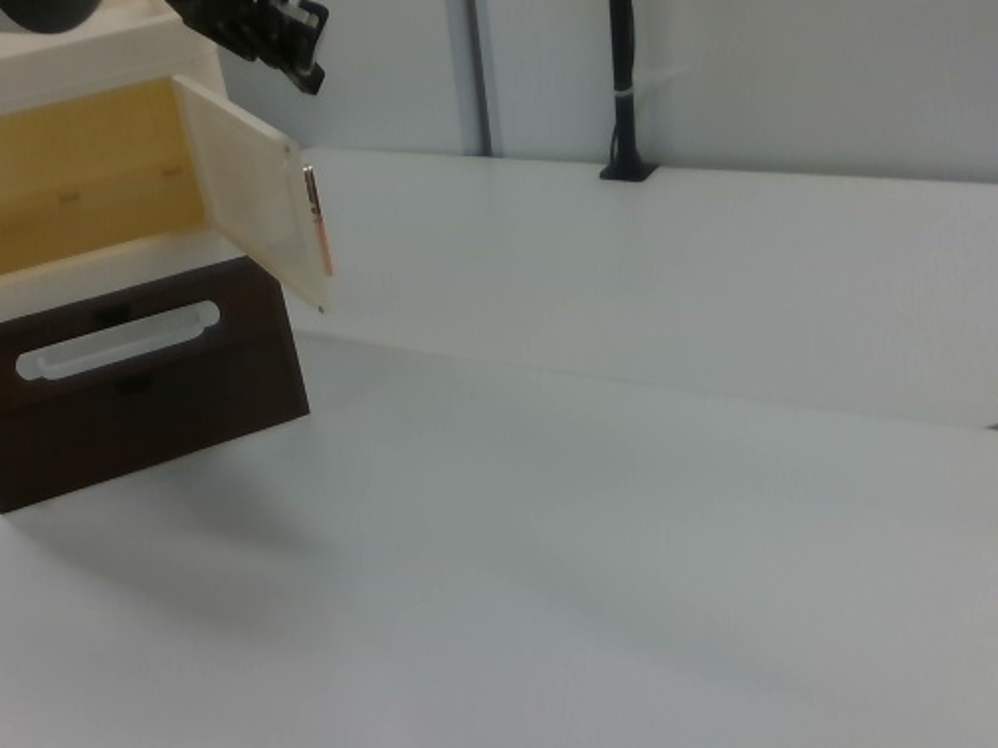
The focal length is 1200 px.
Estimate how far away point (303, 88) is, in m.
0.948
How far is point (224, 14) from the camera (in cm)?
82.3
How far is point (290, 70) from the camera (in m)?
0.921
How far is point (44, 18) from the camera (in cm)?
68.1
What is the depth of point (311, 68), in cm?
92.8
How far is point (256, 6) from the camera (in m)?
0.836
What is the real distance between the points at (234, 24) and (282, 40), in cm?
3.6
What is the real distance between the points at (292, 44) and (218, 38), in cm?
5.7
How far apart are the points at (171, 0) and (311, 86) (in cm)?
15.3
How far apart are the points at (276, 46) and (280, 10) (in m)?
0.043
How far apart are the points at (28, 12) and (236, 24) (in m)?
0.226
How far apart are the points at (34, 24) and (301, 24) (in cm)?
22.1
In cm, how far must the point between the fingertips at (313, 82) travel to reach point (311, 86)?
1.2
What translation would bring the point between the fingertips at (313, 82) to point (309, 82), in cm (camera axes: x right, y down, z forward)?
-0.1, 0.4, -1.4
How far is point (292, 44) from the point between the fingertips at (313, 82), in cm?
5.2
